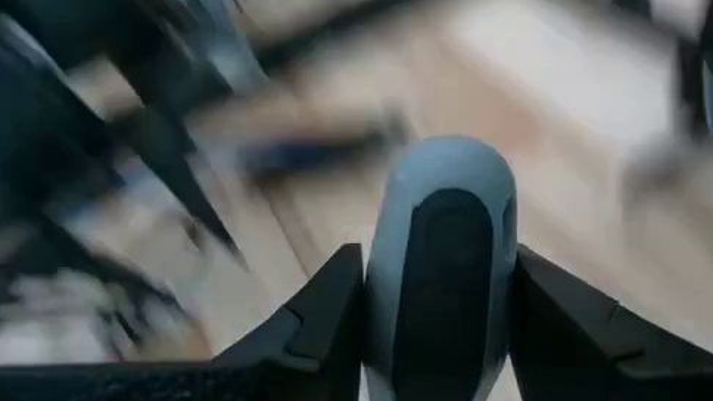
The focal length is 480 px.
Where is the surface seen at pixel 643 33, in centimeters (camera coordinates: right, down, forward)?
(24.7, -14.4, 38.4)

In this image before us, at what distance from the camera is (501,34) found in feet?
1.442

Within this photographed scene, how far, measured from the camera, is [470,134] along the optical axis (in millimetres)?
369

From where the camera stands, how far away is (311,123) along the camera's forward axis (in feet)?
1.410

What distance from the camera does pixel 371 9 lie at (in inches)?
19.80

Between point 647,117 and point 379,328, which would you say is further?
point 647,117

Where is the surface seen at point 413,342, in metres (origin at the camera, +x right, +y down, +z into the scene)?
(0.010, 0.025, 0.085)

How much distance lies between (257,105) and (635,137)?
33.3 centimetres

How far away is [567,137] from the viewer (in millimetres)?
341

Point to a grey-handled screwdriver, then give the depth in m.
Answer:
(441, 258), 0.082 m

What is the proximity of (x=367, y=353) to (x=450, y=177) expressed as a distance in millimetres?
36

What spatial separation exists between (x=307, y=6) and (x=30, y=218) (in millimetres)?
419

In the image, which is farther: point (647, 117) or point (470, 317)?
point (647, 117)

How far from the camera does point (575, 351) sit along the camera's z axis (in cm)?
6.7

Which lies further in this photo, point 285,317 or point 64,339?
point 64,339

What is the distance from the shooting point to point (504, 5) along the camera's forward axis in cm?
47.0

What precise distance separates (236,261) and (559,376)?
0.304 metres

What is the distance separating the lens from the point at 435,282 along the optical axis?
8.3 centimetres
